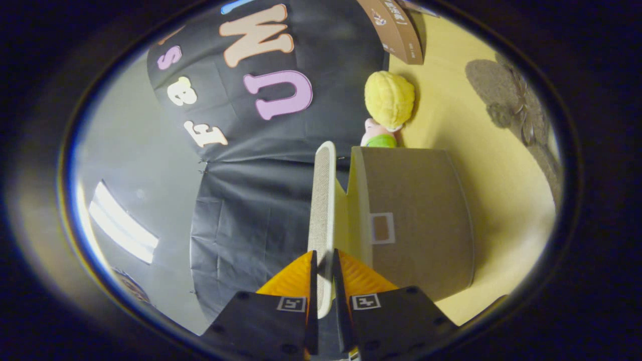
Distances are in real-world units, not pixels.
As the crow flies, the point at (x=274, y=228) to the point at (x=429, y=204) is 890 mm.
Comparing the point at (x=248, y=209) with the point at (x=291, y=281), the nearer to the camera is the point at (x=291, y=281).
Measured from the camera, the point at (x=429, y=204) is 173 mm away.
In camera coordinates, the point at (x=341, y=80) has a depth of 539 mm.
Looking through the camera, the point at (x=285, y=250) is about 846 mm away.
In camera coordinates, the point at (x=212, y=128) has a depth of 860 mm.
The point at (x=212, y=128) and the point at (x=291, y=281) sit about 1195 mm from each other.
